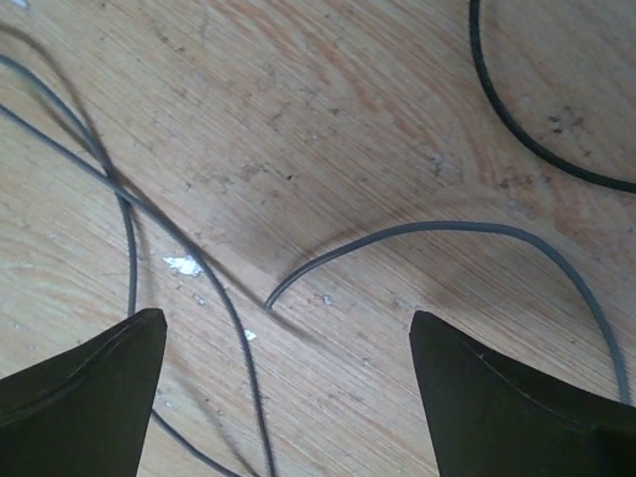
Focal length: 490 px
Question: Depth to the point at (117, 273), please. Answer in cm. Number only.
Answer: 19

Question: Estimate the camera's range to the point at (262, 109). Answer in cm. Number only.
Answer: 16

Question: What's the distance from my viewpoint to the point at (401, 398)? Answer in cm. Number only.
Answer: 17

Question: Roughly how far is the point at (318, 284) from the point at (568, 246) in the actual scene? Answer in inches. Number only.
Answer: 3

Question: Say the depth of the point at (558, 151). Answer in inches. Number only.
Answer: 6

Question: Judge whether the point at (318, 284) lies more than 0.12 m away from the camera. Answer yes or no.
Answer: Yes

